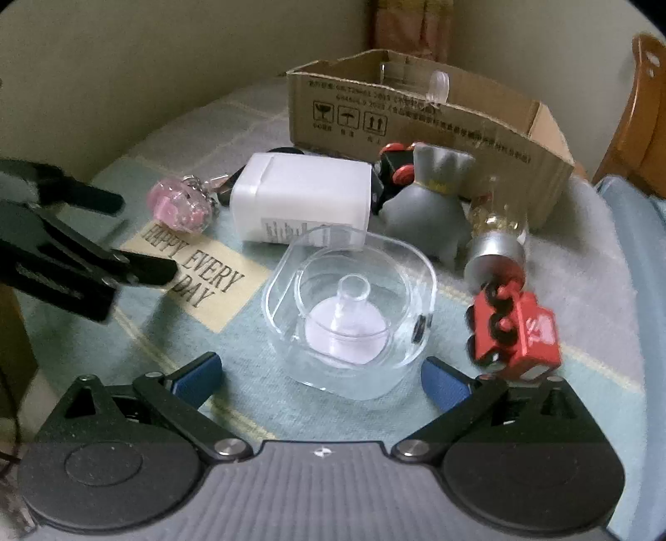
From the lens, the open cardboard box located at [416, 112] is about 203 mm away.
From where the picture was taken, the pink keychain charm located at [179, 206] is about 187 mm away.
The real-world distance between the open cardboard box located at [416, 112] and the white plastic bottle located at [304, 196] is approximately 118 mm.
Between the red toy train located at [515, 333] and the white plastic bottle located at [304, 196], the object deeper in the scene is the white plastic bottle.
Seen from the camera, the spot at pixel [322, 219] lies at a depth of 174 mm.
